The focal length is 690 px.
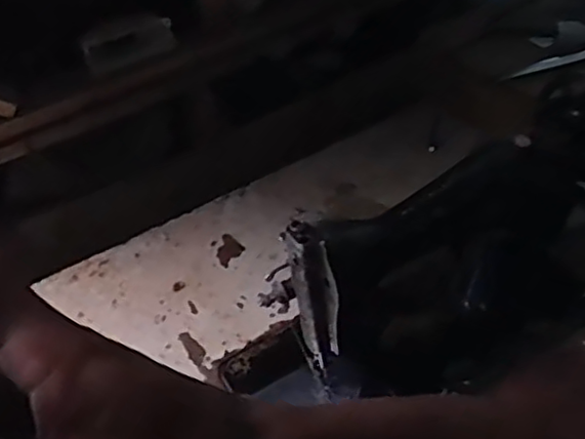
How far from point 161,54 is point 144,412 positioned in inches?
30.10

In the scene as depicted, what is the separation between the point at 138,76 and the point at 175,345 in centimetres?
38.7

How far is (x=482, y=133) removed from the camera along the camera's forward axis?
893mm

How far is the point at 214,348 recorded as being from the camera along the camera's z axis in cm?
72.0

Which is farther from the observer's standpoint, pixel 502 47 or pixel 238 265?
pixel 502 47

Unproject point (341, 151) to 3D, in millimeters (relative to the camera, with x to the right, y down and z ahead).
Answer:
(68, -94, 947)

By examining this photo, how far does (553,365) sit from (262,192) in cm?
41.4

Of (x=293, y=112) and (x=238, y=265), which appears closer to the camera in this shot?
(x=238, y=265)

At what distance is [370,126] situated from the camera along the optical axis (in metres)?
0.990

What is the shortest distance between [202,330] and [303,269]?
8.79 inches

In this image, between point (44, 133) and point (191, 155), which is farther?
point (191, 155)

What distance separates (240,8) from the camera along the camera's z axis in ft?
3.106

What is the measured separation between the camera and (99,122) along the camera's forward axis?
915mm

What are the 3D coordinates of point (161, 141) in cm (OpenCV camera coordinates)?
(-18.7, -11.2, 98.0)

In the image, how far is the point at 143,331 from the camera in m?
0.751

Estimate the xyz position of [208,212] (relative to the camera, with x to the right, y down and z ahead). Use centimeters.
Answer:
(-10.9, -0.9, 89.4)

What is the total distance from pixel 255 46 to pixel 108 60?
21.1cm

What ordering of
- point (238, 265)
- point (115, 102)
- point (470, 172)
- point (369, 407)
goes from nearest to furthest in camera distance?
point (369, 407)
point (470, 172)
point (238, 265)
point (115, 102)

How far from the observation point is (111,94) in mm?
911

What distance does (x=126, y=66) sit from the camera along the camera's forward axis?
90.2 cm

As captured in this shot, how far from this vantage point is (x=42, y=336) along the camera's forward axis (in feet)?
0.719

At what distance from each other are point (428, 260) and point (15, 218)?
52.8 centimetres

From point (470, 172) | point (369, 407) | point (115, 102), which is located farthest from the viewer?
point (115, 102)
